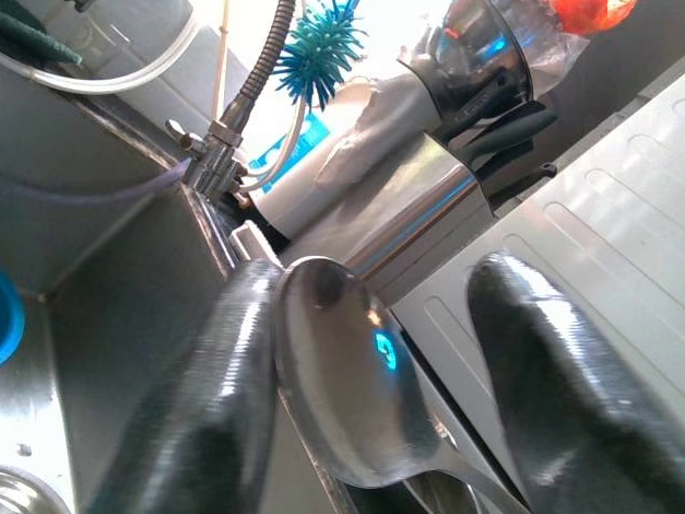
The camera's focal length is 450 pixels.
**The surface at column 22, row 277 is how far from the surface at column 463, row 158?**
484 millimeters.

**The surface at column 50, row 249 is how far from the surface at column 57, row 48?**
216 millimeters.

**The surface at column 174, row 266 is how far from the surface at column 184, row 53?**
220 millimeters.

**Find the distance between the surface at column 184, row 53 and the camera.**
441 millimeters.

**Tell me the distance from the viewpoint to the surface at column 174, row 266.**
416 millimeters.

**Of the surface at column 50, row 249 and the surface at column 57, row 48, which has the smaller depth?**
The surface at column 57, row 48.

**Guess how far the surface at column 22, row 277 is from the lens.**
461 millimeters.

